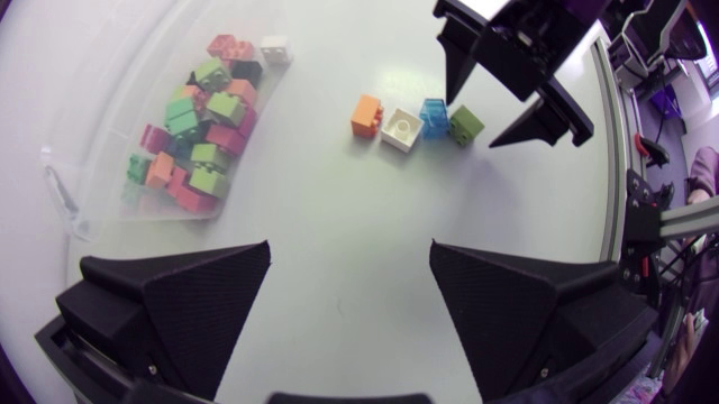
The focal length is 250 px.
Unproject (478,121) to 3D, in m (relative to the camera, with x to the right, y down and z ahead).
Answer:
(0.126, -0.060, 0.221)

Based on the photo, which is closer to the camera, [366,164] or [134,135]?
[134,135]

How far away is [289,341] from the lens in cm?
22.1

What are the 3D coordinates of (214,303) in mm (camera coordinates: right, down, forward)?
(-39, 35, 60)

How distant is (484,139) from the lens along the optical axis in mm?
248

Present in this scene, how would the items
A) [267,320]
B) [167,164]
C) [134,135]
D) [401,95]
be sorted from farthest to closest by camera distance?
[401,95] → [267,320] → [167,164] → [134,135]

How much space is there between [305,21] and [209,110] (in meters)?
0.214

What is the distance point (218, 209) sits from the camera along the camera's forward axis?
0.245 m

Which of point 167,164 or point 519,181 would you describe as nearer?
point 167,164

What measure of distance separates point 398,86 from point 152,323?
0.944 feet

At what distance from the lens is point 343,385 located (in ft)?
0.673

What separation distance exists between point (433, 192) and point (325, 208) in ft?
0.351

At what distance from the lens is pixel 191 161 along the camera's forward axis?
0.587ft

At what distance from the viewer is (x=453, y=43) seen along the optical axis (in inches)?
6.75

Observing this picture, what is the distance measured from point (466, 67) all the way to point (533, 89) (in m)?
0.098

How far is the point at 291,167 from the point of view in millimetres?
259

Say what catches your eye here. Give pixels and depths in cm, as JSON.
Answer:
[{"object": "loose bricks", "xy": [399, 128], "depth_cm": 24.4}]

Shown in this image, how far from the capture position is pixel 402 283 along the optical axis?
0.740ft
